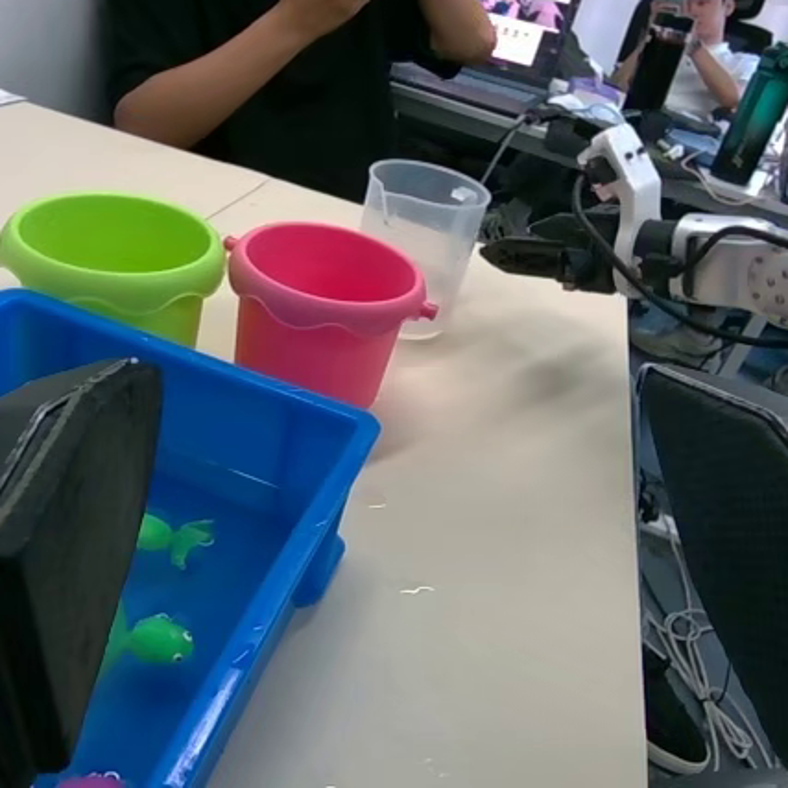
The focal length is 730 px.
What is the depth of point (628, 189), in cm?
48.8
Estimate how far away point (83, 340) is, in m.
0.34
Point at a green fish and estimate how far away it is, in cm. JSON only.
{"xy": [155, 537], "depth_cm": 31.0}
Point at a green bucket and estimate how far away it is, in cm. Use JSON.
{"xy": [82, 238], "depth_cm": 41.3}
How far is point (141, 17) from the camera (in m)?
0.88
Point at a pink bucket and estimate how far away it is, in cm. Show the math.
Pixel: (292, 334)
Edges: (229, 276), (397, 332)
Span in the image = √((397 - 229)² + (332 - 276)²) = 177 px
Physical span ≈ 9.3 cm
Depth = focal length · physical span / span in the image = 730 · 9.3 / 177 = 38.4 cm
